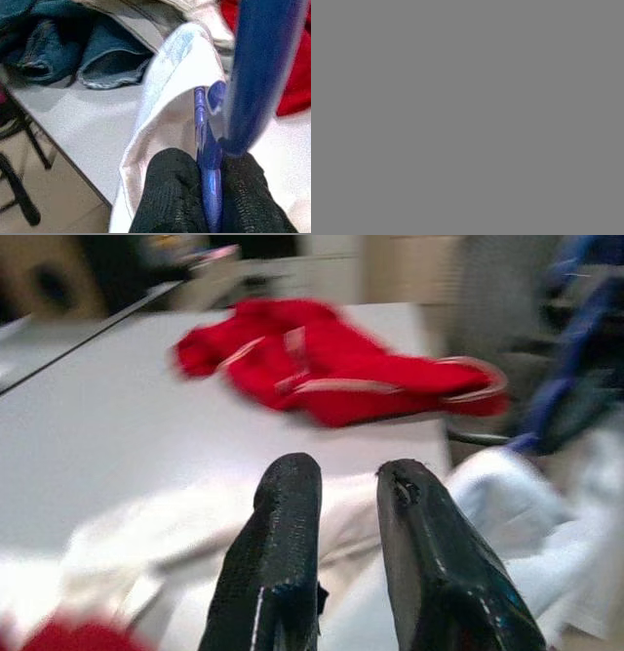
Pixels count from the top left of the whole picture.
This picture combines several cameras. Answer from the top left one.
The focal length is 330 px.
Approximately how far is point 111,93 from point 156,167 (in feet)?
1.132

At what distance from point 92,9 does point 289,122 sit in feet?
0.934

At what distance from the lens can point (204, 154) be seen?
75 mm

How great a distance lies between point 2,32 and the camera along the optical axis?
1.445 feet

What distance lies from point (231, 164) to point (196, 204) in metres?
0.013

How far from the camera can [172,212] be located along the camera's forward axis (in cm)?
6.1

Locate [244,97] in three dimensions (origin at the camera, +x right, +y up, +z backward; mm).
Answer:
(16, 3, -58)

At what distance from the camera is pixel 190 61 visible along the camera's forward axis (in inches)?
5.74

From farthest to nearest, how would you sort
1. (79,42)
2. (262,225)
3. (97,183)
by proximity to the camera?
(79,42)
(97,183)
(262,225)

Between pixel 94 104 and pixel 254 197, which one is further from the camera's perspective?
pixel 94 104

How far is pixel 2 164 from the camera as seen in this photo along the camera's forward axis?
1083 millimetres

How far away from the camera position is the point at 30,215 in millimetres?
1082

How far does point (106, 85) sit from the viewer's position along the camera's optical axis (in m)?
0.417

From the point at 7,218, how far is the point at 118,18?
967 mm

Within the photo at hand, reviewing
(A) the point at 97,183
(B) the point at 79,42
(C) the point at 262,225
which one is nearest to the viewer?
(C) the point at 262,225

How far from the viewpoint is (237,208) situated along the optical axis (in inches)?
2.46

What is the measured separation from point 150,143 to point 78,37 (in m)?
0.345

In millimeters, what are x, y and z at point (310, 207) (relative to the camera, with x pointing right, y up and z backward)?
(125, -73, -254)

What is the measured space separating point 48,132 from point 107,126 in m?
0.067

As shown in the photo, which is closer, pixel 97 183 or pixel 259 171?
pixel 259 171

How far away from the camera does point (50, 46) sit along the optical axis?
0.414 meters

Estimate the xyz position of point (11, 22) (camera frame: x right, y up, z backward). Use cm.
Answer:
(-18.2, 11.8, -44.0)

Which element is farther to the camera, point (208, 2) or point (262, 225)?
point (208, 2)
